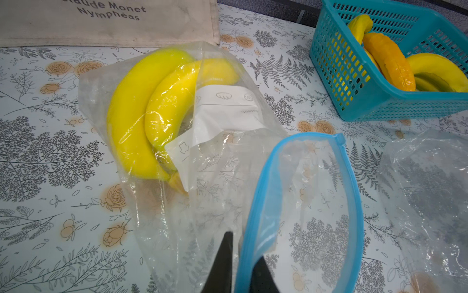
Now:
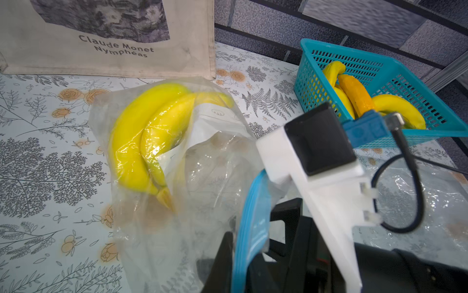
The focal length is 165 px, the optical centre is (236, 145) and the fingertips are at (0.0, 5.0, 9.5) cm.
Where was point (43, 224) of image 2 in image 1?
[40, 208]
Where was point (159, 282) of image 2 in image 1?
[166, 266]
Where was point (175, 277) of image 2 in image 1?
[184, 261]
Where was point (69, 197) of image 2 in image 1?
[66, 179]
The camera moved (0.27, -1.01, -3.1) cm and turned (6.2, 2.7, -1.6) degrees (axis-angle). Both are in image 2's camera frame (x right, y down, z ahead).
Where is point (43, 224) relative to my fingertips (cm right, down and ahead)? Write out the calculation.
Match in image 1: (40, 208)
Lens distortion: small
With the camera's turn undone = (40, 208) rotated by (-6.2, -2.7, 1.6) degrees = (7, 228)
Disparity in x = 7 − 43 = -36 px
Pixels from centre = 7 − 236 = -229 px
Depth = (focal length × move right − pixels from centre × move ahead) / disparity = (165 × 0.27 − (-229) × (-3.1)) / (-36) = (44.55 − 709.9) / (-36) = -665.35 / (-36) = 18.5 cm
Right of the camera ≈ -21.8 cm
Down from the camera ≈ 8.4 cm
Offset = (right, down, depth) − fingertips = (-21.8, 8.4, 18.5) − (0.0, 5.0, 9.5) = (-21.8, 3.4, 9.0) cm
Is that point where the fingertips would close? no
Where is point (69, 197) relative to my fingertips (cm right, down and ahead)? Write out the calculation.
Match in image 1: (66, 179)
Lens distortion: small
With the camera's turn undone = (66, 179) rotated by (-6.2, -2.7, 1.6) degrees = (43, 195)
Disparity in x = 43 − 69 = -26 px
Pixels from centre = 43 − 236 = -193 px
Depth = (focal length × move right − pixels from centre × move ahead) / disparity = (165 × 0.27 − (-193) × (-3.1)) / (-26) = (44.55 − 598.3) / (-26) = -553.75 / (-26) = 21.3 cm
Right of the camera ≈ -21.6 cm
Down from the camera ≈ 6.3 cm
Offset = (right, down, depth) − fingertips = (-21.6, 6.3, 21.3) − (0.0, 5.0, 9.5) = (-21.6, 1.3, 11.8) cm
Is that point where the fingertips would close? no
